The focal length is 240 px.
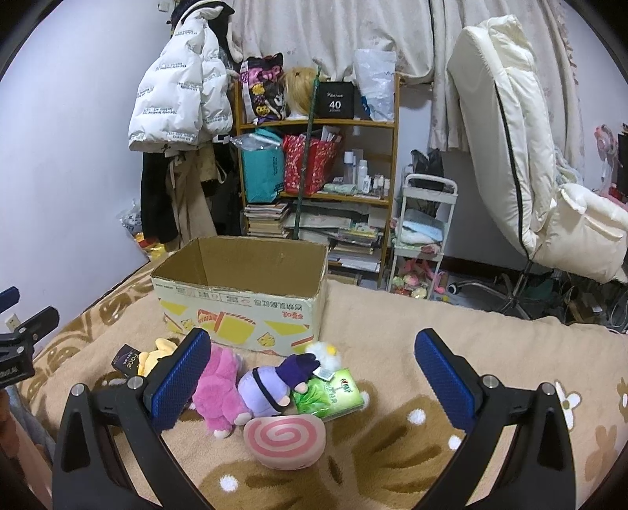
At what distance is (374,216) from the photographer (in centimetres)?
106.4

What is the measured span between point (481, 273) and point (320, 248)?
126.3 cm

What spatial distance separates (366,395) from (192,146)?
43.61 inches

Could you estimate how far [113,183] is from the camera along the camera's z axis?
0.874 m

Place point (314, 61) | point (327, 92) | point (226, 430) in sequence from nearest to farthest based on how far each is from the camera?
point (226, 430)
point (327, 92)
point (314, 61)

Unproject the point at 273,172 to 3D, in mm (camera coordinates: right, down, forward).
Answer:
(-170, -377, 979)

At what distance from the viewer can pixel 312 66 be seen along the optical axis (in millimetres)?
895

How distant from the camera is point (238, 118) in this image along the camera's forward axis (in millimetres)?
904

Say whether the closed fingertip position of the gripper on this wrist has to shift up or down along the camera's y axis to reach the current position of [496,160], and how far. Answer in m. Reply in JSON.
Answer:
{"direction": "up", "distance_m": 0.331}

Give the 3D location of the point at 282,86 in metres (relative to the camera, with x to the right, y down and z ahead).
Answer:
(-0.139, -0.786, 0.886)

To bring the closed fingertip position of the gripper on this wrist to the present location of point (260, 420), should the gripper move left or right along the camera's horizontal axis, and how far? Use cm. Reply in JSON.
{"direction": "left", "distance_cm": 5.3}

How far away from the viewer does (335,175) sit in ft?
3.662

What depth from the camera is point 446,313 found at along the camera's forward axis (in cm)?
39.9

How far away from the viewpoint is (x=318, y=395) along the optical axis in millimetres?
245

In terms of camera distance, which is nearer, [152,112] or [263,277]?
[263,277]

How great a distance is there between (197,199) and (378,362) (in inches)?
42.22

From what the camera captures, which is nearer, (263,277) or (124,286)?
(263,277)

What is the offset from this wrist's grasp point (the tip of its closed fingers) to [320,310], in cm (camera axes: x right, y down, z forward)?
(0.8, 3.2, 19.6)

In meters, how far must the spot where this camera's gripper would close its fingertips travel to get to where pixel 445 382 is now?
0.075

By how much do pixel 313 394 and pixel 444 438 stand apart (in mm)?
174

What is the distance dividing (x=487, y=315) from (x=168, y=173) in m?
1.252

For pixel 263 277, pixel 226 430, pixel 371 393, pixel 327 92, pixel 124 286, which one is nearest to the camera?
pixel 226 430

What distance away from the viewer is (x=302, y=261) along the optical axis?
403 millimetres

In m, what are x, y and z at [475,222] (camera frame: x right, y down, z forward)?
(0.882, -0.205, 1.097)

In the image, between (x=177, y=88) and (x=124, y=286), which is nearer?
(x=124, y=286)

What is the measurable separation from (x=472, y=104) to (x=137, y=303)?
1.143m

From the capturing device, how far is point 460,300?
3.347 feet
